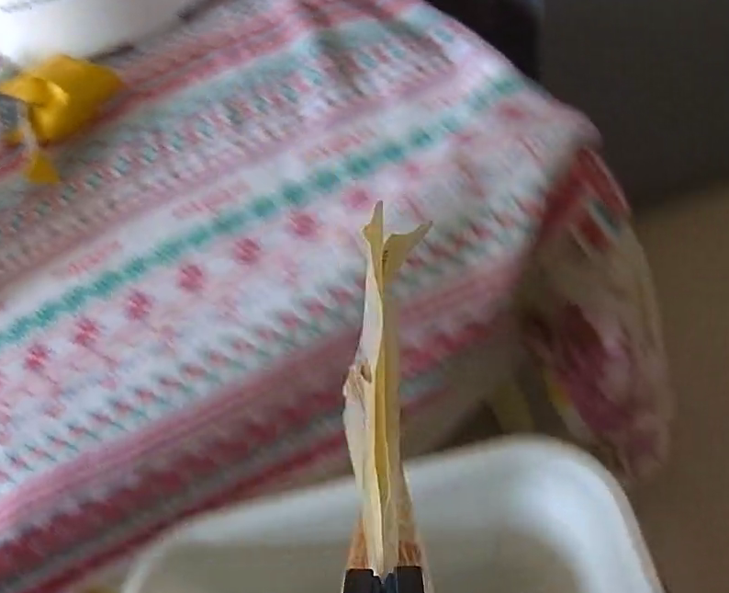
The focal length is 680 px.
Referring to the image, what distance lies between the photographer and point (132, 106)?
16.86 inches

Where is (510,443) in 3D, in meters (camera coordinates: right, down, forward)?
(0.064, 0.063, 0.290)

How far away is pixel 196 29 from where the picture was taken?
0.481 metres

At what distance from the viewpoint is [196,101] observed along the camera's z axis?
413 millimetres

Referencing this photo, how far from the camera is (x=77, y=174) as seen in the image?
392 mm

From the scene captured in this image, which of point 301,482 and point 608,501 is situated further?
point 301,482

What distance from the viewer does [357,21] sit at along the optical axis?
442 millimetres

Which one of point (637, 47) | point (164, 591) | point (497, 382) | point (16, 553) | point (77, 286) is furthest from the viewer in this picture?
point (637, 47)

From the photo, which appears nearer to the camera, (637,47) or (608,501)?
(608,501)

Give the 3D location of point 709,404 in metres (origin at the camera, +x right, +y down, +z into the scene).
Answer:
(0.316, 0.091, 0.568)

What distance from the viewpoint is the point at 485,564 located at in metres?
0.331

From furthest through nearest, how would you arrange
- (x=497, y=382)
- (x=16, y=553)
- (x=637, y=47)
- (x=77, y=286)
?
(x=637, y=47), (x=497, y=382), (x=77, y=286), (x=16, y=553)

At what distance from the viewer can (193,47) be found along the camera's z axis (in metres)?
0.464

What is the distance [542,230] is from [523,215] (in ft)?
0.048

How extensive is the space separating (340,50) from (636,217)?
0.436 meters

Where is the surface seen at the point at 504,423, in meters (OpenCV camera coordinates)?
(0.105, 0.094, 0.502)

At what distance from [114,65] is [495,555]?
426 mm

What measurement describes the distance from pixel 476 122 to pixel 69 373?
0.740 feet

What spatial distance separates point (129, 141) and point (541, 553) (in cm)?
33.5

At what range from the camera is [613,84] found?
552 millimetres

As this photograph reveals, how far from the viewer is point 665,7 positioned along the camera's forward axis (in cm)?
50.5

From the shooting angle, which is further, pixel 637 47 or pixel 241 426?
pixel 637 47

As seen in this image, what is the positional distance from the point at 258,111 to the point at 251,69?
52 mm
